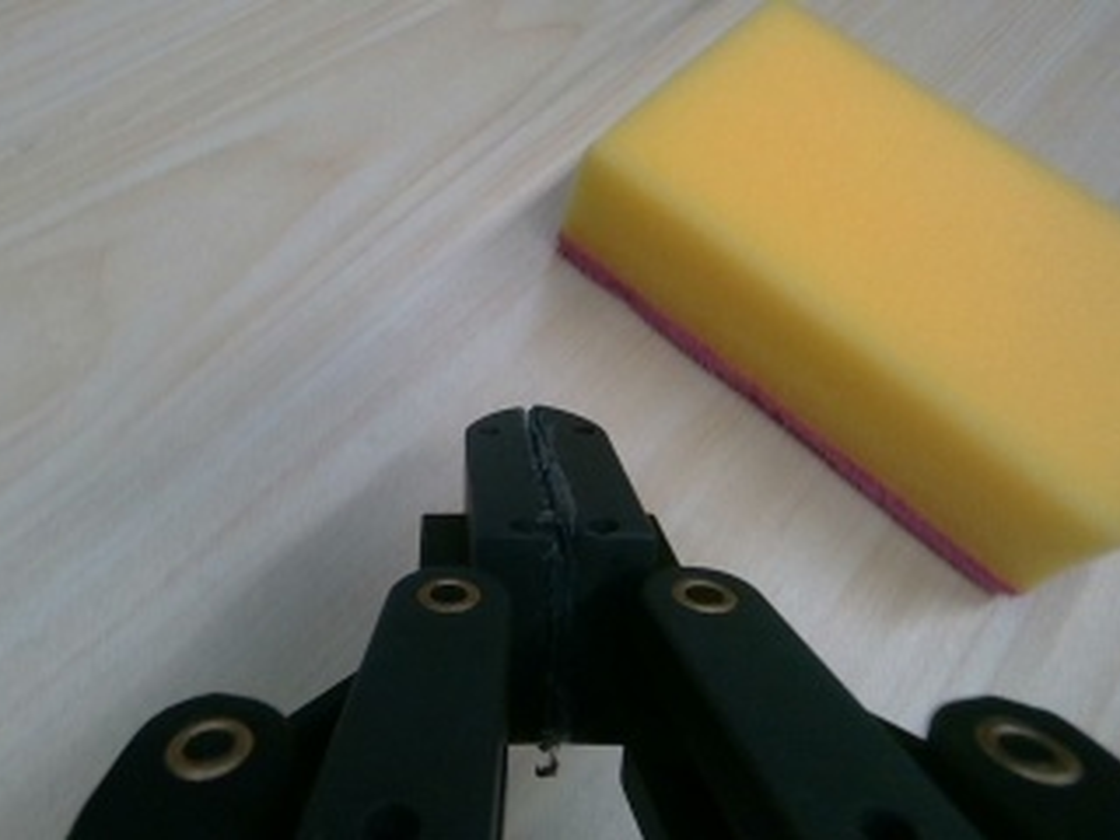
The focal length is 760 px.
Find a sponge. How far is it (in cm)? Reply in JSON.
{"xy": [953, 323], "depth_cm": 12.9}
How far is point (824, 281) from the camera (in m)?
0.13
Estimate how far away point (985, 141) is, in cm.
15.0
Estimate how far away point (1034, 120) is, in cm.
20.4
